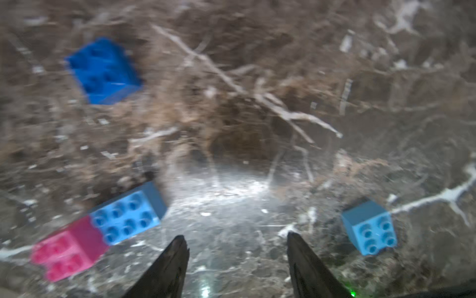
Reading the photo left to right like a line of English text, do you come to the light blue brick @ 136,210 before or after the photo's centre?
before

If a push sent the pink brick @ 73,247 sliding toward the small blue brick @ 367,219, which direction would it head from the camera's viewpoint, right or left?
right

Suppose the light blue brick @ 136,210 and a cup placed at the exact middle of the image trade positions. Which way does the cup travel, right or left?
left

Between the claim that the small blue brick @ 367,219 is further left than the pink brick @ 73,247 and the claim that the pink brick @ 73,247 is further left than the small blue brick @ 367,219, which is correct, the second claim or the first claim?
the second claim

